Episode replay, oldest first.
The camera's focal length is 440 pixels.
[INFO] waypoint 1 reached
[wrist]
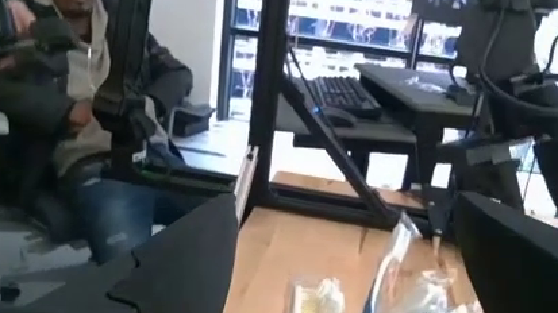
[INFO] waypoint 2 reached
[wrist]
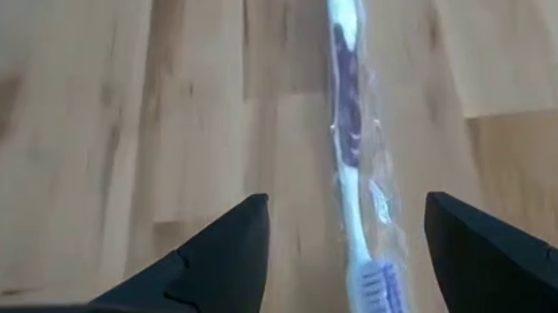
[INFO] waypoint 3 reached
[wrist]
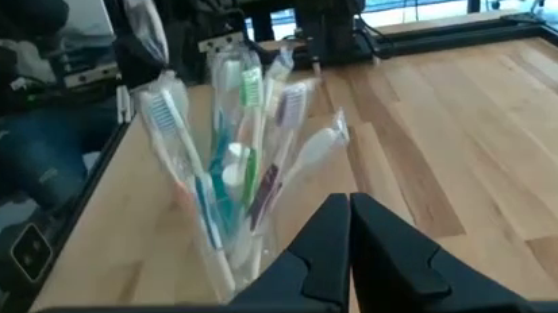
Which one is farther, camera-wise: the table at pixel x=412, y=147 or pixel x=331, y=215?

The table at pixel x=412, y=147

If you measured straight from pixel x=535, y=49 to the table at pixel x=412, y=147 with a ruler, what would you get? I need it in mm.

Approximately 369 millimeters

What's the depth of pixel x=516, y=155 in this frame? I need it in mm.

Approximately 479 millimeters

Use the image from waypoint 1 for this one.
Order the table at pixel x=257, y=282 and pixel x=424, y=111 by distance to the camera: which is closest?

The table at pixel x=257, y=282

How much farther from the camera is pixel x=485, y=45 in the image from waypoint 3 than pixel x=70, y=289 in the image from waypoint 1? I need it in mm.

686 millimeters

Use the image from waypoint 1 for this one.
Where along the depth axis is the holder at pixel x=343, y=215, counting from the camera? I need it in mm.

Approximately 736 millimeters

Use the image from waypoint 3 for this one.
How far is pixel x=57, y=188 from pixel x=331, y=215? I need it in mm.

Approximately 1232 millimeters

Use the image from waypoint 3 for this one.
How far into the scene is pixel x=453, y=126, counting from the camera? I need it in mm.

Approximately 552 millimeters

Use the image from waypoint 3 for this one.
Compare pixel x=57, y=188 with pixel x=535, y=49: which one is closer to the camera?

Pixel x=535, y=49

